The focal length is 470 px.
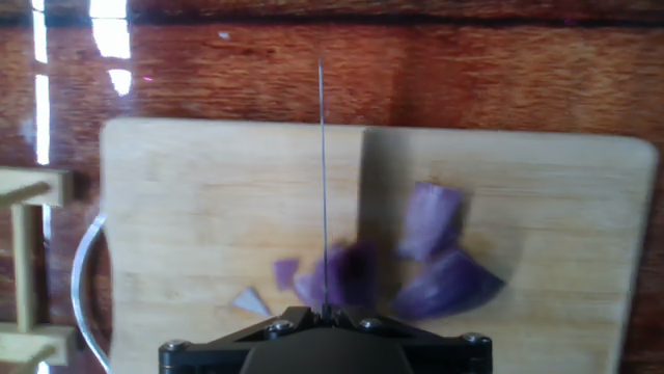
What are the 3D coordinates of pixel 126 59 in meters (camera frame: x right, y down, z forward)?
(-0.131, -0.077, 0.294)

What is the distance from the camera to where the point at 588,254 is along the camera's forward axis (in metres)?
0.29

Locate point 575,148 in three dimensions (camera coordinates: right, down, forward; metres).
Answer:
(0.144, -0.021, 0.282)

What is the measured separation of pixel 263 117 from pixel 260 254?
8.7 centimetres

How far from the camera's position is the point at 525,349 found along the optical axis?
12.07 inches

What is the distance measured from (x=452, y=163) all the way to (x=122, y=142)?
0.20 meters

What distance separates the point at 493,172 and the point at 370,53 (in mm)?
105

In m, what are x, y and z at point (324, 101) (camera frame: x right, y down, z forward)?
(-0.007, -0.052, 0.297)

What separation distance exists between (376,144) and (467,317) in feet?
0.41

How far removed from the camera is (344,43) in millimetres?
290

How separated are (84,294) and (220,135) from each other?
0.491 feet

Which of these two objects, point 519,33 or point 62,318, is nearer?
point 519,33

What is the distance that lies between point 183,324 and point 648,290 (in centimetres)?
31.0

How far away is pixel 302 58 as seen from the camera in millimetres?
292

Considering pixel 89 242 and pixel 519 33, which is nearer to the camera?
pixel 519 33

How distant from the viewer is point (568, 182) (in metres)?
0.29

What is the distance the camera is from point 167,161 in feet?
0.95

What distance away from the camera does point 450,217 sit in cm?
28.2

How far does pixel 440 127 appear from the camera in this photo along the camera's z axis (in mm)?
298

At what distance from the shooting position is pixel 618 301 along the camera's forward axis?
0.982 feet
